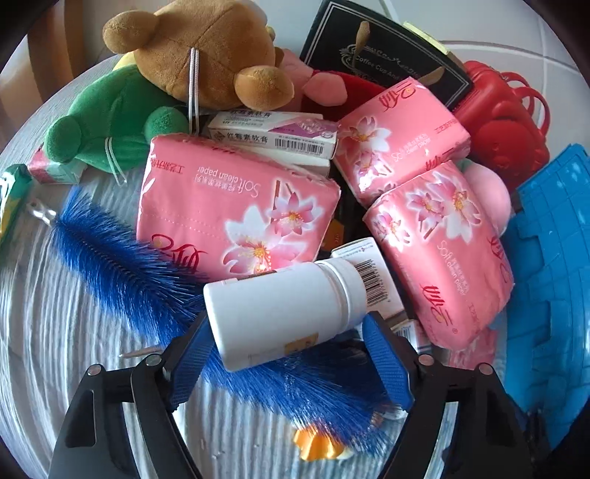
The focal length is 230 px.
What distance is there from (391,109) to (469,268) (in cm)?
14.2

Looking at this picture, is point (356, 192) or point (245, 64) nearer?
point (245, 64)

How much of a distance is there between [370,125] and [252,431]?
0.273 m

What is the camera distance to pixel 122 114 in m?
0.112

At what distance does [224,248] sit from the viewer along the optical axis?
0.418ft

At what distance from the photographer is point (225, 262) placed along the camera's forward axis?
0.431 feet

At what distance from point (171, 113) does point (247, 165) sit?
0.086 metres

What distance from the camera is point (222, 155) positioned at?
110 millimetres

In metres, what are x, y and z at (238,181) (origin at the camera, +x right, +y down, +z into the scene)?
(-0.027, -0.036, 0.111)

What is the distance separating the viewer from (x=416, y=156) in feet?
0.470

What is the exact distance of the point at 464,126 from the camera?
279 mm

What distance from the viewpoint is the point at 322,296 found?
0.335 feet

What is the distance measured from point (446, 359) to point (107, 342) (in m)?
0.296

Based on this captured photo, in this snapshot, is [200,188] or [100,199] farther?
[100,199]

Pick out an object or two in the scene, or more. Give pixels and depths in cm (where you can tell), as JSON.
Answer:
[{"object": "brown bear", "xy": [207, 51]}, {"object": "blue bristle brush", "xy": [122, 265], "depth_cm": 12.3}, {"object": "green plush", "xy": [110, 122]}, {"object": "white pill bottle", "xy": [280, 309], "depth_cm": 9.4}]

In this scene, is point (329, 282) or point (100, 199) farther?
point (100, 199)

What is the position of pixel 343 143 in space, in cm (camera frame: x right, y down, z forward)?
(4.6, -9.7, 18.2)

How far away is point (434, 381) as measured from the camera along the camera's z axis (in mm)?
57
